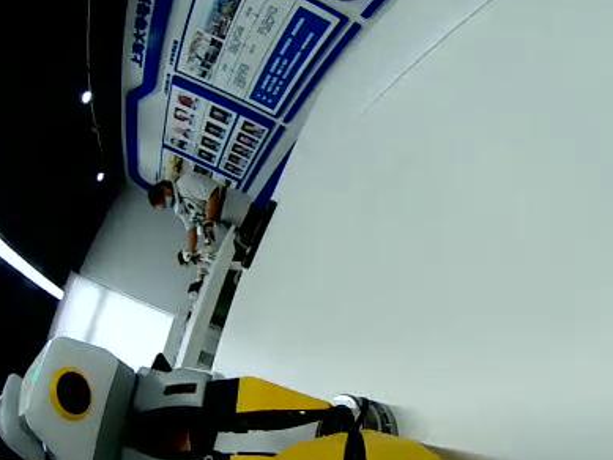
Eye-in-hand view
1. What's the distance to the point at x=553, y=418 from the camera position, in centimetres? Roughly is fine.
From the viewpoint of this photo, the point at x=553, y=418 is 6 centimetres away.
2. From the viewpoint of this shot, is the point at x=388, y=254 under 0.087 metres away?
no
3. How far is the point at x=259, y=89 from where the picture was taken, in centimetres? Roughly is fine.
Relative to the camera, the point at x=259, y=89 sits at a depth of 257 centimetres.
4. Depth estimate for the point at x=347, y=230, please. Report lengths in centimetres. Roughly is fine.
The point at x=347, y=230 has a depth from the camera of 28 centimetres.
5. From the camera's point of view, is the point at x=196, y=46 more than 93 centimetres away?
yes
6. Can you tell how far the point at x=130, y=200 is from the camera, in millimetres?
The estimated depth of the point at x=130, y=200 from the camera is 4484 millimetres.
